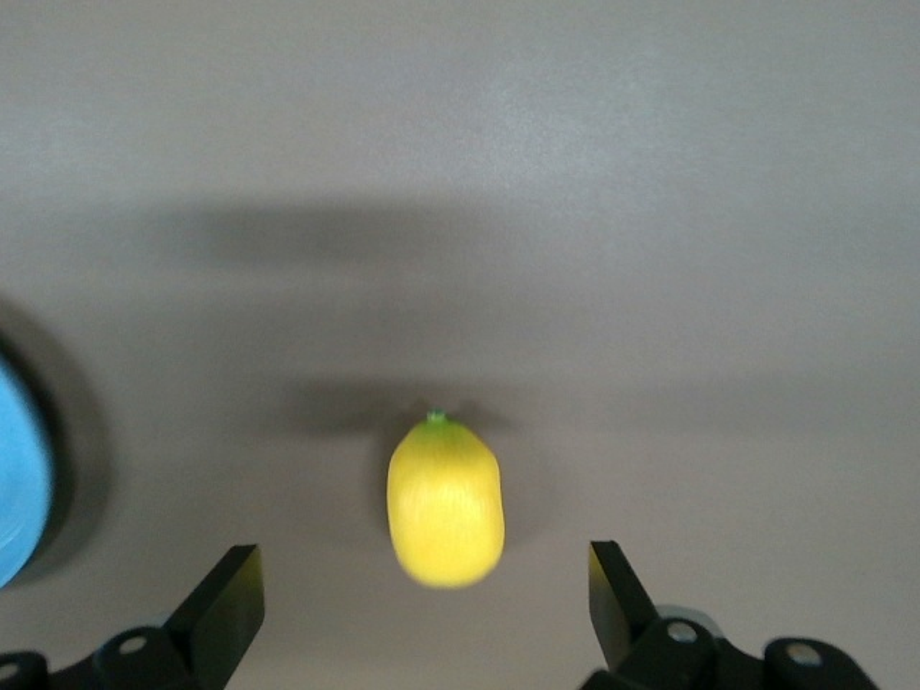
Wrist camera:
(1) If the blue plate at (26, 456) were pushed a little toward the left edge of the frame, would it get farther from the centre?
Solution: yes
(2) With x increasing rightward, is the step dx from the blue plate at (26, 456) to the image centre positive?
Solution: yes
